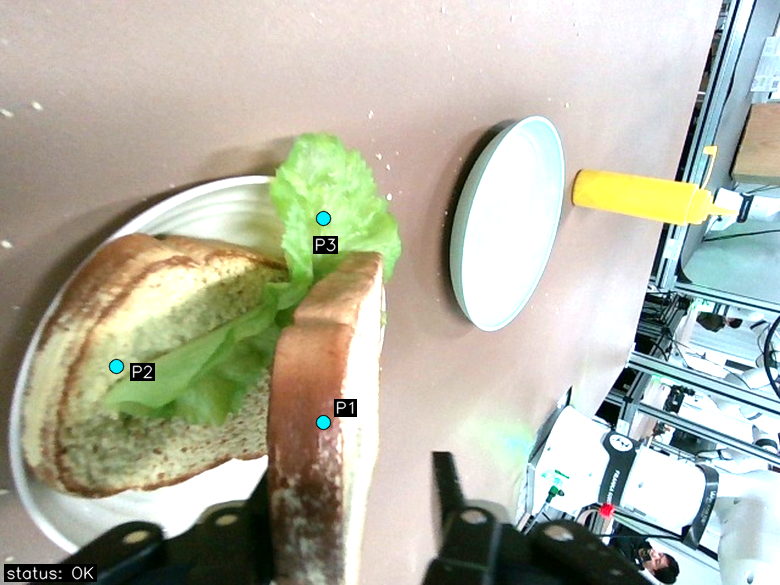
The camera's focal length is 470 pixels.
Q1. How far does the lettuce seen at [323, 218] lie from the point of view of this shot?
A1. around 22.1 cm

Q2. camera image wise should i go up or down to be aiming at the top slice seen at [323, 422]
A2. up

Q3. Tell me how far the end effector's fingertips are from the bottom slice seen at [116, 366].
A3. around 10.2 cm

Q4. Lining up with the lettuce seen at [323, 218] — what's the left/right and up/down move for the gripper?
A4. 2.3 cm left, then 9.4 cm up

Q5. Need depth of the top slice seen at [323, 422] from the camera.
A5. around 9.8 cm

